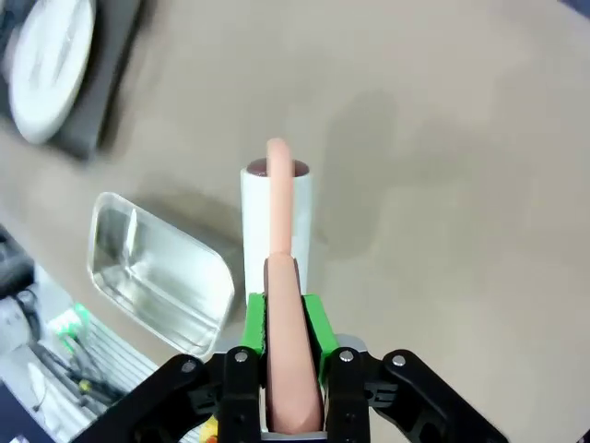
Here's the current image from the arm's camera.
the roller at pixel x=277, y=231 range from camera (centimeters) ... 17
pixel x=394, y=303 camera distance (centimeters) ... 31
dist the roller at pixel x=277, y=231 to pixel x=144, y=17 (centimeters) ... 34
